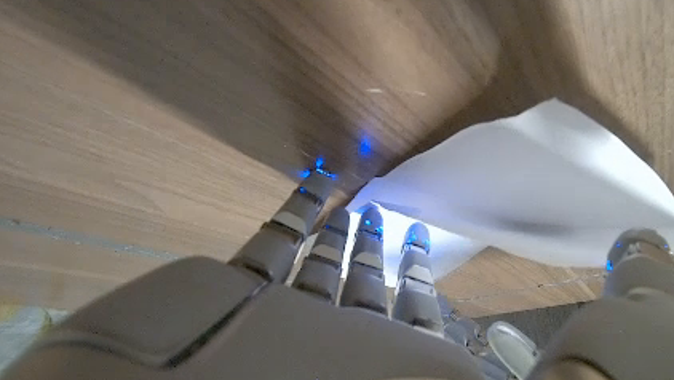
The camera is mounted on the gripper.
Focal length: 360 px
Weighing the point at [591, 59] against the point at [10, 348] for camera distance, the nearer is the point at [591, 59].
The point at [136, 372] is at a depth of 0.059 m.
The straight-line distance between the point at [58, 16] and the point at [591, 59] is 0.167 m.
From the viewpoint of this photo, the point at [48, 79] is 0.143 m away.
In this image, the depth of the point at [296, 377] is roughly 0.062 m.
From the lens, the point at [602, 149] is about 0.137 m away.
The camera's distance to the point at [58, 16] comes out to 0.122 m.
